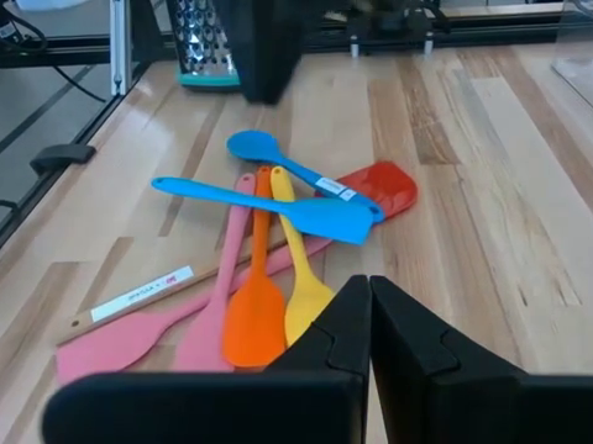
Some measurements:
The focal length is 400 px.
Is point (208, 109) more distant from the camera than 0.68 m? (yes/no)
No
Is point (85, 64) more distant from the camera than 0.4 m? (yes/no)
Yes
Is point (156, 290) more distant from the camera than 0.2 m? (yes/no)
Yes
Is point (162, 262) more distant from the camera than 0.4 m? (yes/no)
No
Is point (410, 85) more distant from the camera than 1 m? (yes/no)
No
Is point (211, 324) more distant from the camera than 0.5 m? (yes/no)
No
